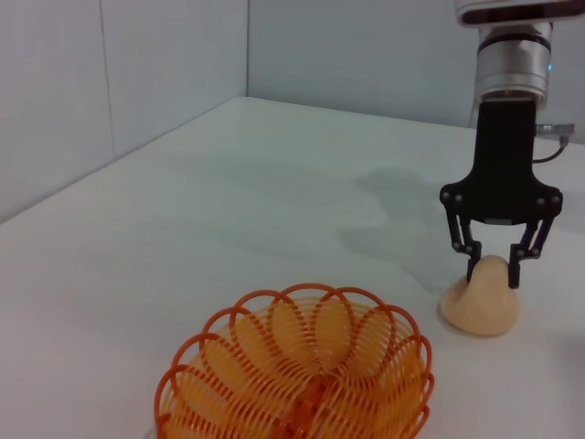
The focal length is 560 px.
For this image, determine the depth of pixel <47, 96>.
547 mm.
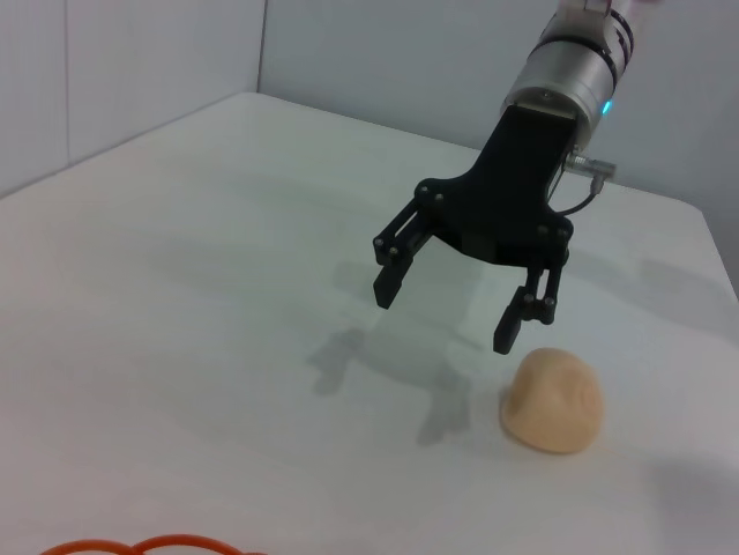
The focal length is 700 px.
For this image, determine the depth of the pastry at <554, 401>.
393 mm.
